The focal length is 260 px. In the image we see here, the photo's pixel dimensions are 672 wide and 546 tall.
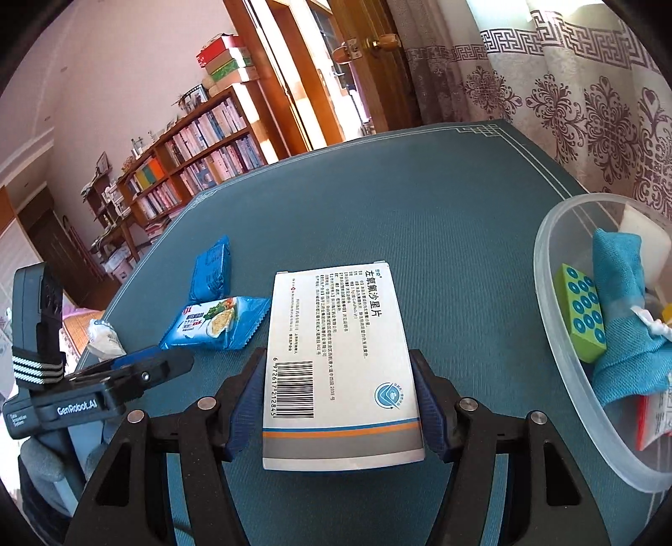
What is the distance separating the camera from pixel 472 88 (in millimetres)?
488

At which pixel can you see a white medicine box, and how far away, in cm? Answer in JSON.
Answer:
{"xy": [338, 360], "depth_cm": 10.3}

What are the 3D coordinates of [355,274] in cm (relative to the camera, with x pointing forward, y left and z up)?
(13.0, -0.9, 0.5)

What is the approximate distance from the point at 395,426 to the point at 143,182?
2.373m

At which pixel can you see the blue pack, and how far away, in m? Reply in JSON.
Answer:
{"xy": [209, 266], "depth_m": 0.250}

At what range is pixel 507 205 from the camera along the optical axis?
19.7cm

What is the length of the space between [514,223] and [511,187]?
0.067 m

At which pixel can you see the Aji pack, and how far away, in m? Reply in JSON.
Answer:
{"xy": [214, 323], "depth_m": 0.187}

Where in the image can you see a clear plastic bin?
(558, 344)

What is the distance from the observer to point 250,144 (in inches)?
47.44

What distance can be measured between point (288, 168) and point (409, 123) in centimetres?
46.5

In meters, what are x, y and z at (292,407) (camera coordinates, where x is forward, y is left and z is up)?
(0.093, 0.018, -0.048)

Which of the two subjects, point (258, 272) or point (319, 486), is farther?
point (258, 272)

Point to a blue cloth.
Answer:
(626, 318)

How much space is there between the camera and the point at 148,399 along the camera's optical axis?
0.179 m

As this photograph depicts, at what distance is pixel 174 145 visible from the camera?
1.276m

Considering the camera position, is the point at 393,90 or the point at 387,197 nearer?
the point at 387,197

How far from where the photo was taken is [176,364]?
0.444 feet

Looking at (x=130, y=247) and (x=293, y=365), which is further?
(x=130, y=247)

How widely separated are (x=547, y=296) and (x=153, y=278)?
1.596 feet

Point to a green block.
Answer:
(581, 315)

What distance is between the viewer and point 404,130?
41.3 cm

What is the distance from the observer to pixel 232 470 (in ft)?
0.393
